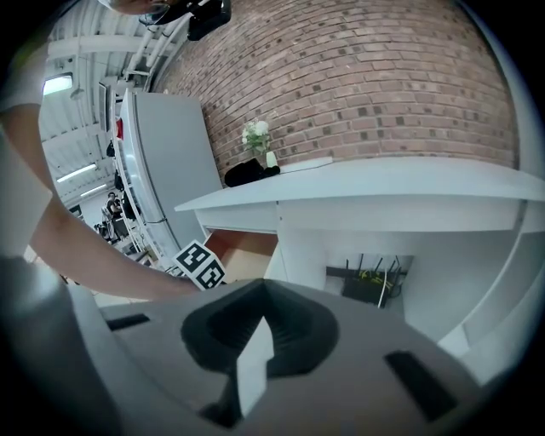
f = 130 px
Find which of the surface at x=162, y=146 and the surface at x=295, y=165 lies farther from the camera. surface at x=162, y=146
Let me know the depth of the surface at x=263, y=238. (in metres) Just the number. 0.350
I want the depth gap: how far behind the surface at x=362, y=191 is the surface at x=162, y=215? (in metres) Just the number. 0.507
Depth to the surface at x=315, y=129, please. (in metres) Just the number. 0.559
